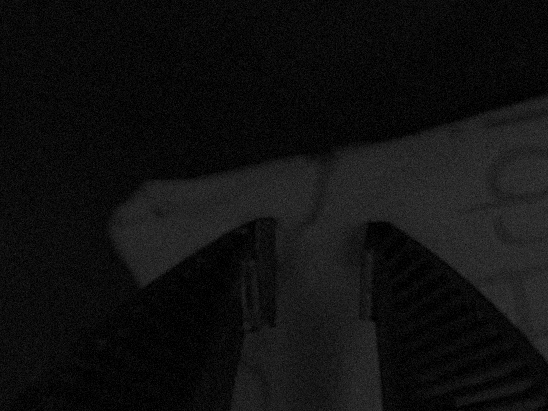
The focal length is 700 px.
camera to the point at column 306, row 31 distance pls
11.9 cm.
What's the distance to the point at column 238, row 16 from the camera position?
11.8 cm.
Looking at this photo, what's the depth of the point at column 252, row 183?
13.5 cm.
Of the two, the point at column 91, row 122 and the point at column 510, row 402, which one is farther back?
The point at column 91, row 122.
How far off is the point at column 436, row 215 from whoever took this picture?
13.6 cm.
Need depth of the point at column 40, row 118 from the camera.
12.8 cm.
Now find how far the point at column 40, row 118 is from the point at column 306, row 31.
5.0 cm.
